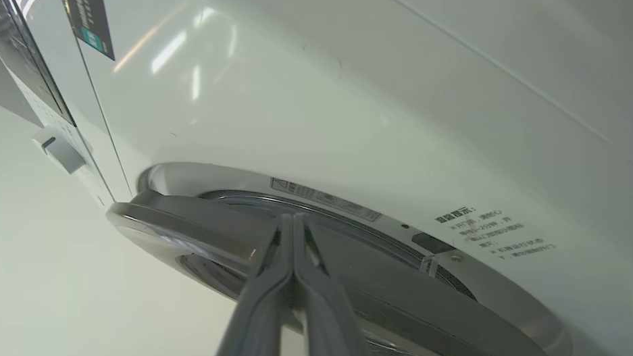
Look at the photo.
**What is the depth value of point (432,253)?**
9.0 in.

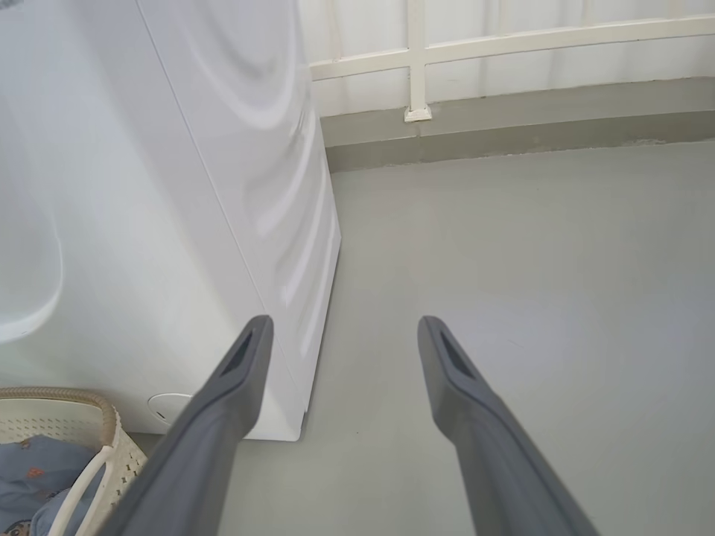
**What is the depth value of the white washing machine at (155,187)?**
8.0 in.

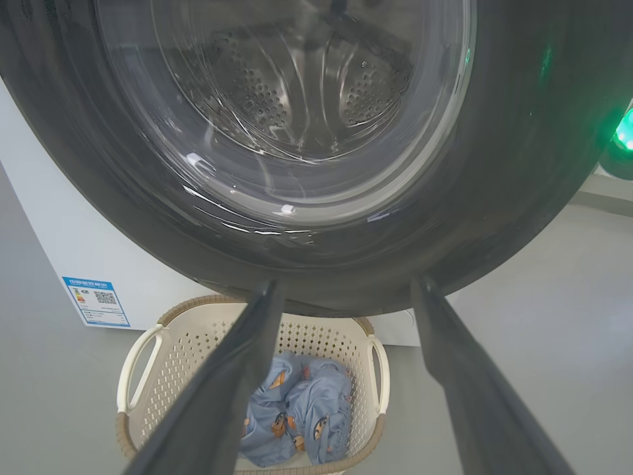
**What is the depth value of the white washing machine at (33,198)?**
15.6 in.

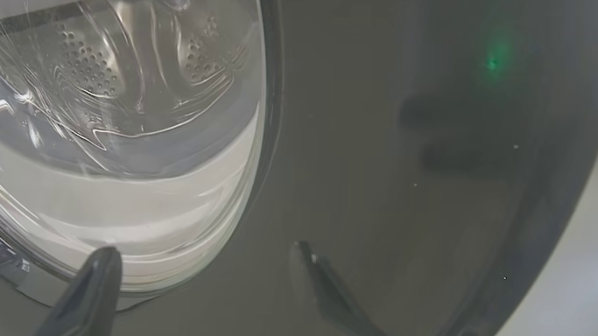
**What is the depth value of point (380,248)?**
5.5 in.

